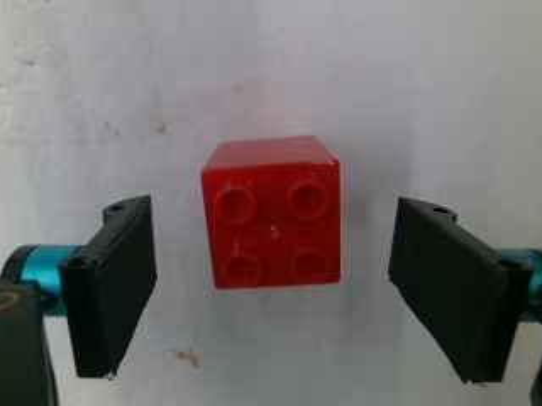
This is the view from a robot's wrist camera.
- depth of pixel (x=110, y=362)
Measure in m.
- 0.070 m
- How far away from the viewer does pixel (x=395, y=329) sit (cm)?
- 15.1 cm
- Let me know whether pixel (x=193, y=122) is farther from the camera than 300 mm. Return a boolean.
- false
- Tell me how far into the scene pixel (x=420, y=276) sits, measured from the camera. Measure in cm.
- 9.3 cm
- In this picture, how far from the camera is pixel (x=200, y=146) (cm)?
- 12.9 cm
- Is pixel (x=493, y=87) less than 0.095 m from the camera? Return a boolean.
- false
